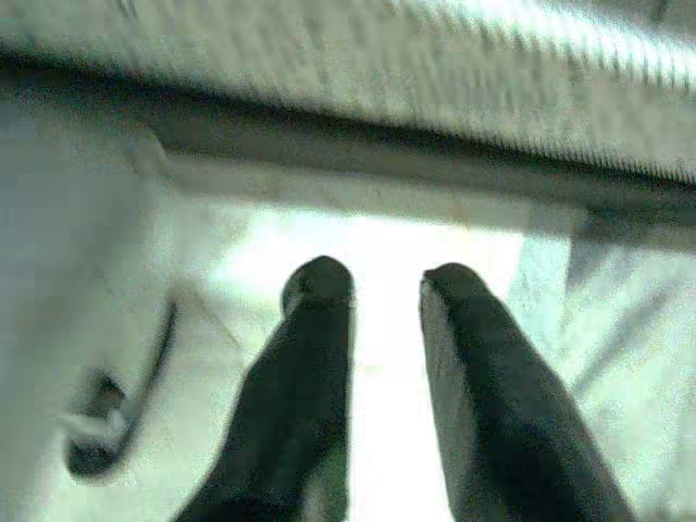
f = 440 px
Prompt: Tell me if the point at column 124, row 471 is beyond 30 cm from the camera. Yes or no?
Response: yes

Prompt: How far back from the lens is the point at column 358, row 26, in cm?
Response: roughly 15.4 cm

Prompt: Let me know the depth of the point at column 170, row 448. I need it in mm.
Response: roughly 511 mm

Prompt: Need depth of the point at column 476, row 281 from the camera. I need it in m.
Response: roughly 0.091 m

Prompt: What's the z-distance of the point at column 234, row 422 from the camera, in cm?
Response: roughly 6.3 cm

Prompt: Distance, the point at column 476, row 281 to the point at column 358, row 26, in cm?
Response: roughly 10.9 cm

